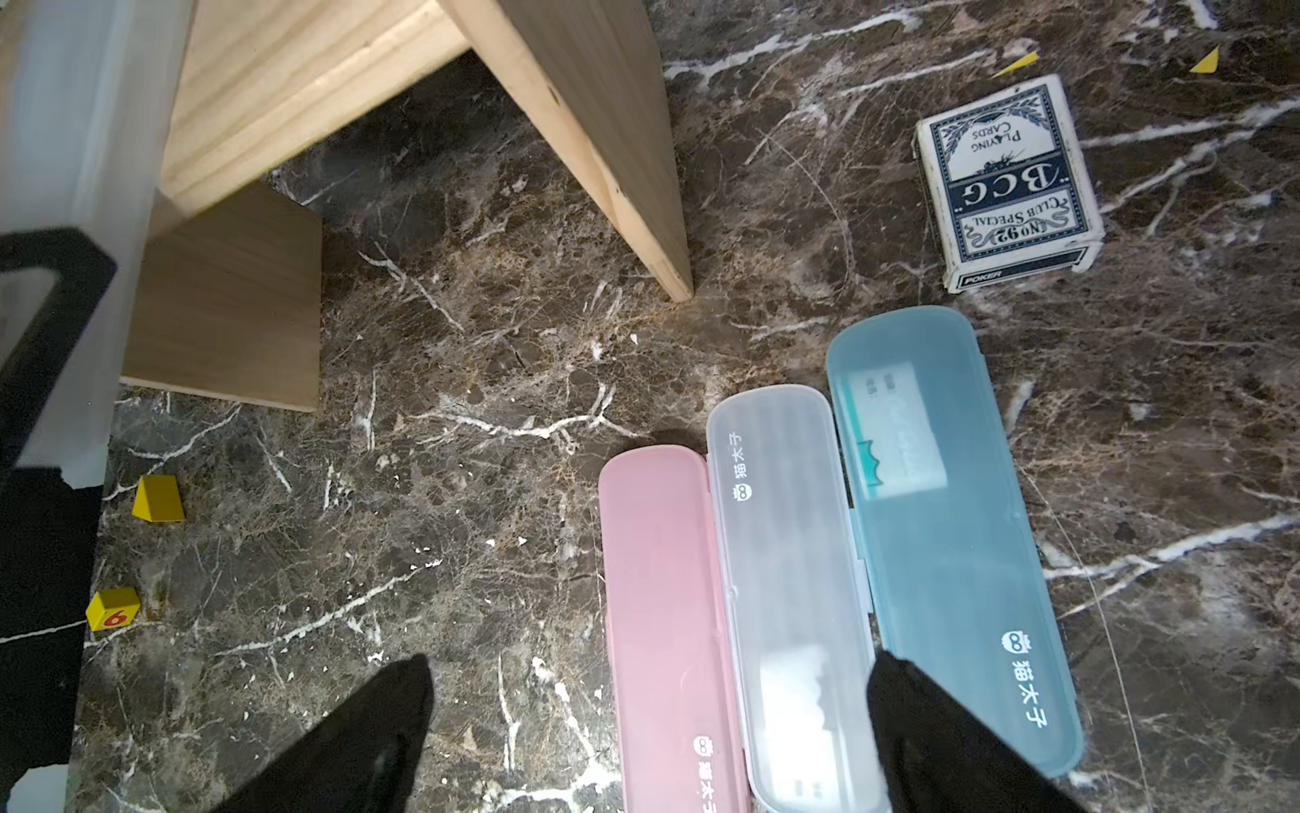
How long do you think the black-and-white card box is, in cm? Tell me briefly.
About 9.5 cm.
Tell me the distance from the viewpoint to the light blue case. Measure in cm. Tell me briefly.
Roughly 23.2 cm from the viewpoint.
